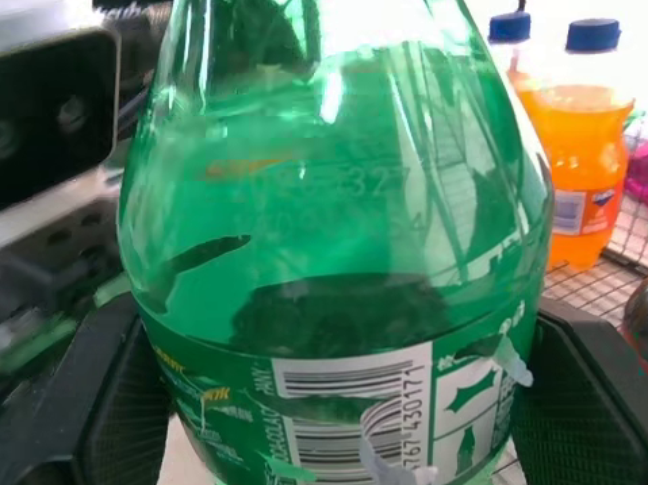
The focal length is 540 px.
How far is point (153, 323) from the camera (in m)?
0.067
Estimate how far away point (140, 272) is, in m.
0.067
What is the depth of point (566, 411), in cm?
7.0
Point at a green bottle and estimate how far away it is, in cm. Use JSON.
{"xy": [336, 361], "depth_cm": 5.8}
